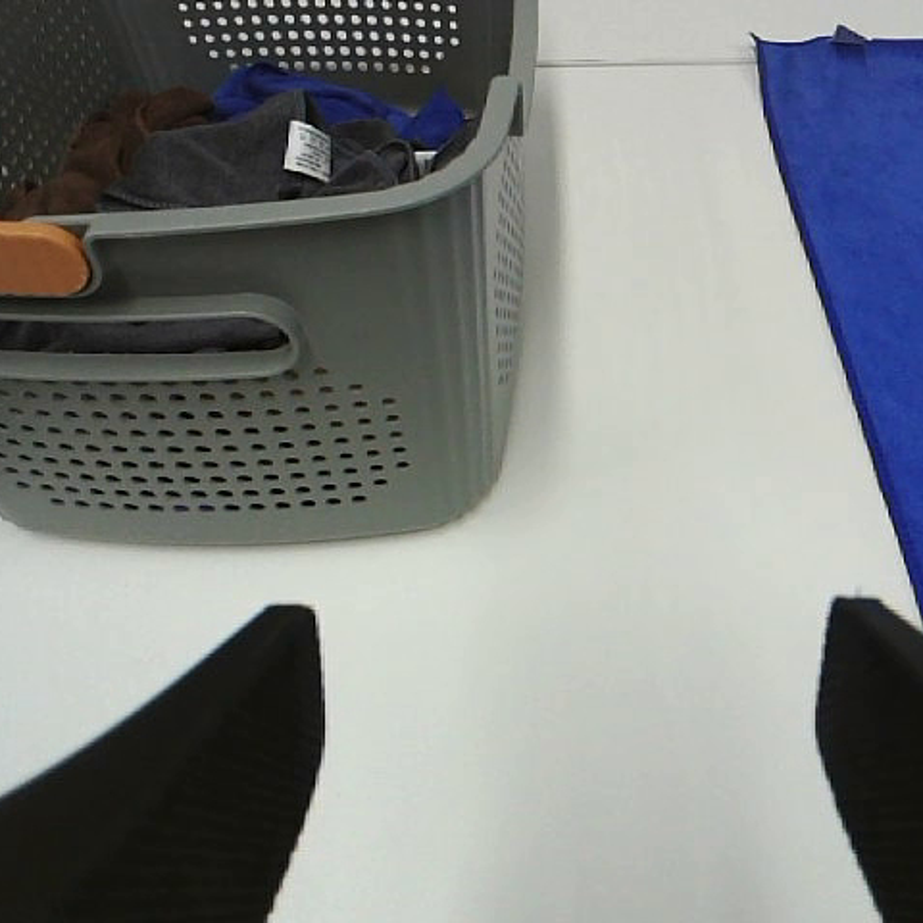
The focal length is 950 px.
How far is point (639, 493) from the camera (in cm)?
44.1
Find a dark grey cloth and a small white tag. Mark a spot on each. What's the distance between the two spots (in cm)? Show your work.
Dark grey cloth: pixel (231, 162), depth ~ 48.9 cm
Small white tag: pixel (308, 154), depth ~ 49.9 cm
Difference in the image plane ~ 3.7 cm
Depth difference = 49.9 - 48.9 = 1.0 cm
Straight-line distance = sqrt(difference in the image plane**2 + depth difference**2) = sqrt(3.7**2 + 1.0**2) = 3.8 cm
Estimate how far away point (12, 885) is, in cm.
6.2
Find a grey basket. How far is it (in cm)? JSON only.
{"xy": [364, 427], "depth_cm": 35.7}
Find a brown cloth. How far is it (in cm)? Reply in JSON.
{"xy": [102, 152], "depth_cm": 50.4}
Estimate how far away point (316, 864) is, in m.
0.337
